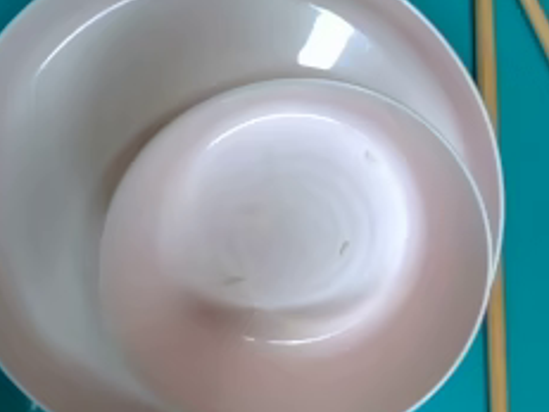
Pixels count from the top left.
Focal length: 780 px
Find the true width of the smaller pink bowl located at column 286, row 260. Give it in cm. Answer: I'd put it at 12 centimetres.
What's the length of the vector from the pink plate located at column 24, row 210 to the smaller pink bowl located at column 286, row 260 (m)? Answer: Approximately 0.09 metres.
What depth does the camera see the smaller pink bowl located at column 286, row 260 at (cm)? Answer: Approximately 28 centimetres.
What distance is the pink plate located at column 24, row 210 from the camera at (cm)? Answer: It's roughly 26 centimetres from the lens.
